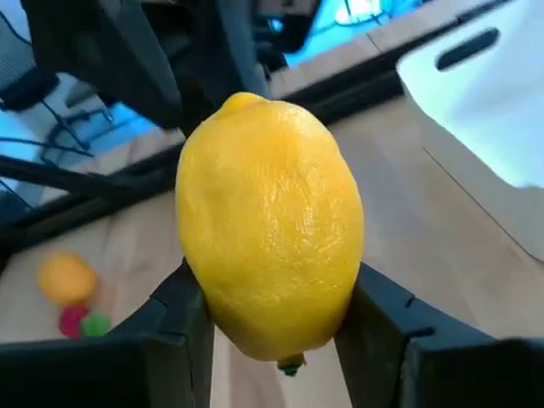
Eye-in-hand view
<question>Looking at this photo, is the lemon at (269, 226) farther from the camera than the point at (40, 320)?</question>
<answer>No.</answer>
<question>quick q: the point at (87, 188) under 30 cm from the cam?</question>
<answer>No.</answer>
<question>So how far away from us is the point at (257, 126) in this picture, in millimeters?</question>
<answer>82</answer>
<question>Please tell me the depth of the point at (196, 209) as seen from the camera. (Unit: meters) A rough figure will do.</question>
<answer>0.08</answer>
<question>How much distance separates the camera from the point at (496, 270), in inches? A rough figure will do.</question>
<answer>10</answer>
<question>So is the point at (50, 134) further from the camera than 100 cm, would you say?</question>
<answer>Yes.</answer>
